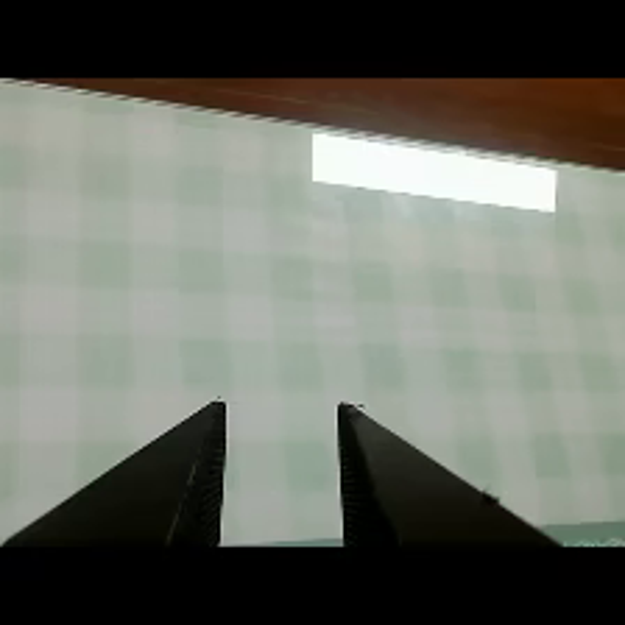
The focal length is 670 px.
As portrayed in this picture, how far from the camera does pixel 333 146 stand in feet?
2.076

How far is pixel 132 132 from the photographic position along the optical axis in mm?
567

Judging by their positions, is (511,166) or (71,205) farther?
(511,166)

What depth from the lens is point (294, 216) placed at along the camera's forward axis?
1.941 ft

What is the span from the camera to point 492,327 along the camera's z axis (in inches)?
24.52

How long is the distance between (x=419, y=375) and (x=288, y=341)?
0.121 m

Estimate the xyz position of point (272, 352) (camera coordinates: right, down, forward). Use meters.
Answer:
(-0.015, 0.024, 0.543)

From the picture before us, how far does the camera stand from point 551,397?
2.029 feet

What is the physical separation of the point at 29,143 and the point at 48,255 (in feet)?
0.323

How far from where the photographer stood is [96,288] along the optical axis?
1.687 feet

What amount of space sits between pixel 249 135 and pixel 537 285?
1.027 feet

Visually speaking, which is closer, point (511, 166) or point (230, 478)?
point (230, 478)

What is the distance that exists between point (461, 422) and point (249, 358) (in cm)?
19.4

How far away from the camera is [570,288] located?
2.199 ft

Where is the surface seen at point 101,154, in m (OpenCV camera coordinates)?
(-0.156, -0.139, 0.552)

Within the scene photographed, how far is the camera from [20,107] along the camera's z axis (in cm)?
54.3

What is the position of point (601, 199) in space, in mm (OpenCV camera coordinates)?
(336, -135, 727)

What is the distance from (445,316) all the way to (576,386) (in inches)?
5.76

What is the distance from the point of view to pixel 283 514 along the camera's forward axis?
50.3 centimetres

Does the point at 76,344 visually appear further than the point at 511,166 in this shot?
No

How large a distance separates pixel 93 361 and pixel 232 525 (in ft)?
0.520
